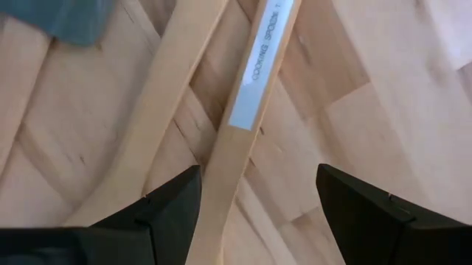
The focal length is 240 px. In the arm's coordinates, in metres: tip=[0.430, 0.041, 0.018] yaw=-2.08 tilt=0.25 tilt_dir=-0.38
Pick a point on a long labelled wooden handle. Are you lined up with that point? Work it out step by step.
Long labelled wooden handle: at (247, 110)
Going straight down, the gripper lands at: (261, 158)
Offset right in the image ≈ -0.007 m
Offset up in the image ≈ 0.027 m
Image right, in the arm's axes = (cos(yaw), sin(yaw)) = (cos(-2.08), sin(-2.08)) = (-0.487, -0.873)
Image up, in the arm's axes = (-sin(yaw), cos(yaw)) = (0.873, -0.487)
Move = offset right × image right + offset up × image up = -0.007 × (-0.487, -0.873) + 0.027 × (0.873, -0.487) = (0.027, -0.007) m
Target = tip + move = (0.430, 0.041) + (0.027, -0.007) = (0.457, 0.034) m
Distance to move = √(0.027² + (-0.007)²) = 0.028 m
Lined up (within 0.02 m)? 0.028 ≥ 0.02, so no
